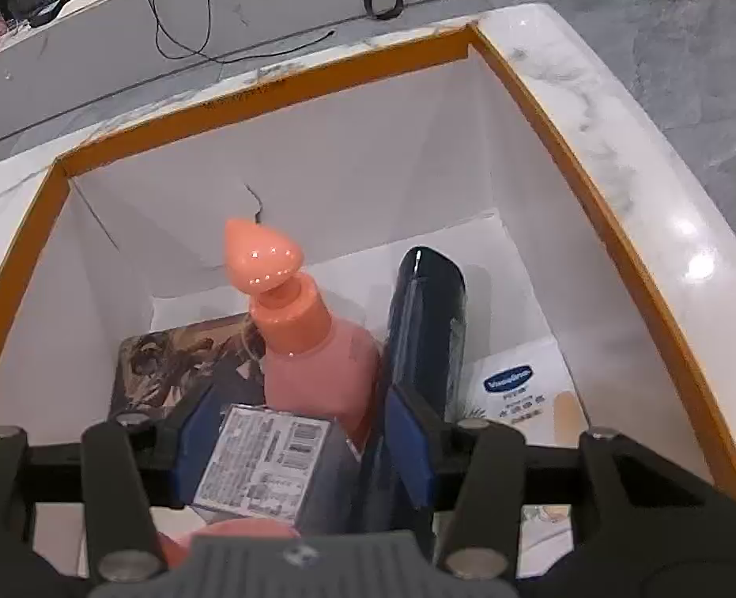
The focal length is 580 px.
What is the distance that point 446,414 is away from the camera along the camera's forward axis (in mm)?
221

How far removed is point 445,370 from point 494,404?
34 mm

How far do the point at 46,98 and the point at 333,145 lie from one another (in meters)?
1.810

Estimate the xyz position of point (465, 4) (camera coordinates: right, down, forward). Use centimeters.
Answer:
(28.5, -80.1, 148.1)

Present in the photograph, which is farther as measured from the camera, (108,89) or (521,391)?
(108,89)

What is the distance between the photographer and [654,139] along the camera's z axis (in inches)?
13.31

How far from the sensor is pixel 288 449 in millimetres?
203

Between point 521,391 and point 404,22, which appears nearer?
point 521,391

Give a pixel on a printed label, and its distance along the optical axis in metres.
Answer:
[267,466], 0.199 metres

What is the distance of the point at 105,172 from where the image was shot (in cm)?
26.9

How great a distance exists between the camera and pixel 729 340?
23.4 centimetres

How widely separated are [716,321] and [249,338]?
0.721ft

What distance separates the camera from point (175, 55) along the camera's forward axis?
5.267 feet

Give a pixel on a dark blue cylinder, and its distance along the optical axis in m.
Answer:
[425,331], 0.233 m

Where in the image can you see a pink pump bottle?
(307, 347)

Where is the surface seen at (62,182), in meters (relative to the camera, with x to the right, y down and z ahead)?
(-0.149, -0.056, 0.259)

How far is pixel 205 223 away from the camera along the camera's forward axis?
30.0 centimetres

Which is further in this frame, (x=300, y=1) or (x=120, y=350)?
(x=300, y=1)

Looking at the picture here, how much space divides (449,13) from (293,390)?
1508 millimetres

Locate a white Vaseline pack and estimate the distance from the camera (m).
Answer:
(512, 379), 0.250 m

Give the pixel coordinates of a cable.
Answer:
(209,14)

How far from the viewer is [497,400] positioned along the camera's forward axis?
24.5 centimetres
